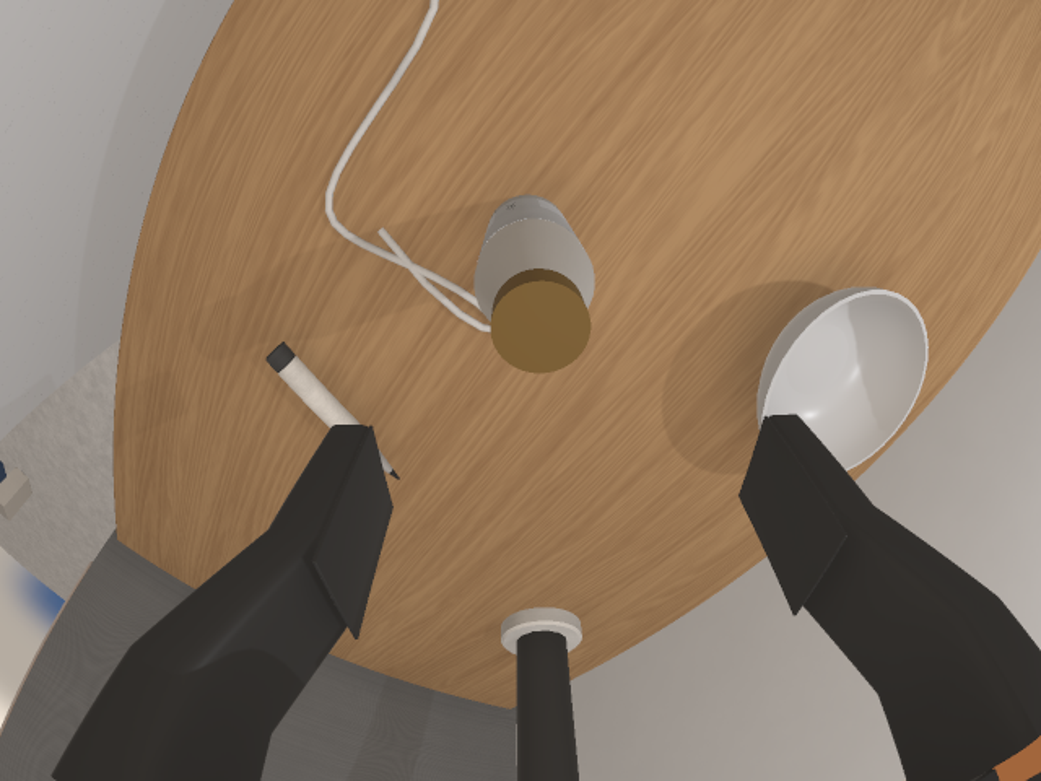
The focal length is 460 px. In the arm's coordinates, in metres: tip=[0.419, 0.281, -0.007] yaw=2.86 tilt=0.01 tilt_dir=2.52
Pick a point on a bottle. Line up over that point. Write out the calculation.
Bottle: at (534, 298)
Going straight down, the gripper lands at: (555, 355)
Error right in the picture ≈ -0.006 m
Error up in the picture ≈ 0.018 m
Picture right, in the arm's axes = (cos(yaw), sin(yaw)) = (cos(2.86), sin(2.86)) = (-0.961, 0.278)
Picture up, in the arm's axes = (-sin(yaw), cos(yaw)) = (-0.278, -0.961)
Move = error right · picture right + error up · picture up = -0.006 · (-0.961, 0.278) + 0.018 · (-0.278, -0.961) = (0.001, -0.019) m
New position = tip + move = (0.419, 0.281) + (0.001, -0.019) = (0.420, 0.262) m
Length of the move = √(0.001² + (-0.019)²) = 0.019 m
Lined up to begin with (within 0.02 m)? 0.019 < 0.02, so yes
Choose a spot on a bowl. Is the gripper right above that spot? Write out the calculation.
Bowl: at (848, 370)
Going straight down, the gripper lands at: (555, 355)
Error right in the picture ≈ 0.249 m
Error up in the picture ≈ -0.083 m
Picture right, in the arm's axes = (cos(yaw), sin(yaw)) = (cos(2.86), sin(2.86)) = (-0.961, 0.278)
Picture up, in the arm's axes = (-sin(yaw), cos(yaw)) = (-0.278, -0.961)
Move = error right · picture right + error up · picture up = 0.249 · (-0.961, 0.278) + (-0.083) · (-0.278, -0.961) = (-0.216, 0.149) m
New position = tip + move = (0.419, 0.281) + (-0.216, 0.149) = (0.203, 0.430) m
Length of the move = √((-0.216)² + 0.149²) = 0.262 m
Lined up (within 0.02 m)? 0.262 ≥ 0.02, so no
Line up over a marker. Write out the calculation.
Marker: at (314, 392)
Going straight down, the gripper lands at: (555, 355)
Error right in the picture ≈ -0.151 m
Error up in the picture ≈ -0.085 m
Picture right, in the arm's axes = (cos(yaw), sin(yaw)) = (cos(2.86), sin(2.86)) = (-0.961, 0.278)
Picture up, in the arm's axes = (-sin(yaw), cos(yaw)) = (-0.278, -0.961)
Move = error right · picture right + error up · picture up = -0.151 · (-0.961, 0.278) + (-0.085) · (-0.278, -0.961) = (0.169, 0.040) m
New position = tip + move = (0.419, 0.281) + (0.169, 0.040) = (0.588, 0.321) m
Length of the move = √(0.169² + 0.040²) = 0.174 m
Lined up to begin with (within 0.02 m)? 0.174 ≥ 0.02, so no
